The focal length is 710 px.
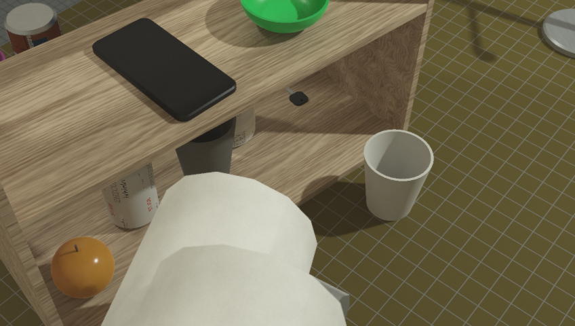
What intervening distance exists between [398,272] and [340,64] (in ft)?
1.014

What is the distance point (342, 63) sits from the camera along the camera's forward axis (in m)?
0.958

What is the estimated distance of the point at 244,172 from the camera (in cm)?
88.1

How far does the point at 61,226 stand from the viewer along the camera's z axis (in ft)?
2.692

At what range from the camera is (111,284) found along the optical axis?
77.0 cm

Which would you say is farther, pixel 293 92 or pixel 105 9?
pixel 105 9

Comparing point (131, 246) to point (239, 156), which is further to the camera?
point (239, 156)

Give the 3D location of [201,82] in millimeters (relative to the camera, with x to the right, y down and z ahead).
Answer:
(-81, -76, 670)

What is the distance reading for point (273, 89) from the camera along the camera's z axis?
0.681m

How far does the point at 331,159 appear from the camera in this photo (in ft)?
2.948

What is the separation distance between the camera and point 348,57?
36.95 inches

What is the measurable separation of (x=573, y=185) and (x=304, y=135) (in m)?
0.347

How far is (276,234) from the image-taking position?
39.1cm

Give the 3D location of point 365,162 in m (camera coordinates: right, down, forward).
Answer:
(0.088, 0.000, 0.800)

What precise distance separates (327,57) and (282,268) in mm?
423

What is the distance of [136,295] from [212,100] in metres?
0.320

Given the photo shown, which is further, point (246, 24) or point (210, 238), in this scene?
point (246, 24)

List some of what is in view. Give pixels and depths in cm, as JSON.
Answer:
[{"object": "cup", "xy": [396, 163], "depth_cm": 85.5}, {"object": "phone", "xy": [165, 69], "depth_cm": 68.1}, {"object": "key", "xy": [297, 97], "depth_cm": 96.9}]
